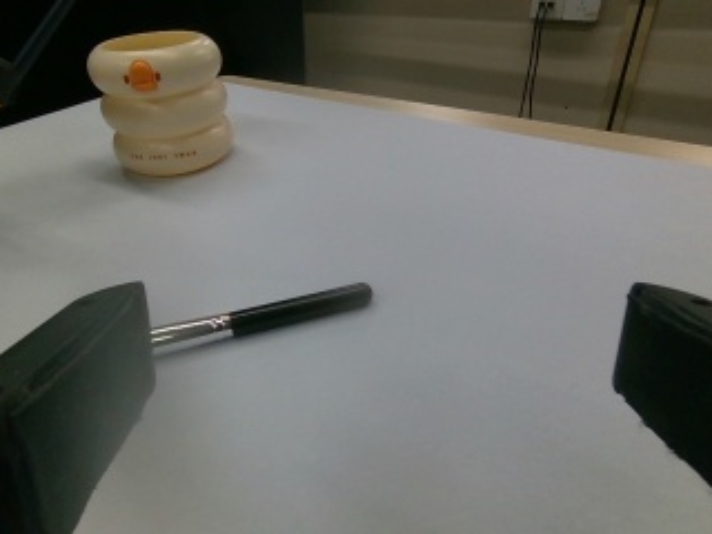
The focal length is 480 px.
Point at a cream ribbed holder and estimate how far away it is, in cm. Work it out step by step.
Location: (154, 67)
Endpoints: (104, 113), (224, 93)
Span in the image = sqrt((224 - 104)^2 + (113 - 93)^2) = 122 px
True span: about 9.4 cm
Distance = focal length * true span / span in the image = 480 * 9.4 / 122 = 37.0 cm
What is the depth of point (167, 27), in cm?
101.6
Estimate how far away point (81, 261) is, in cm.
30.3
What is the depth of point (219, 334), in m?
0.235
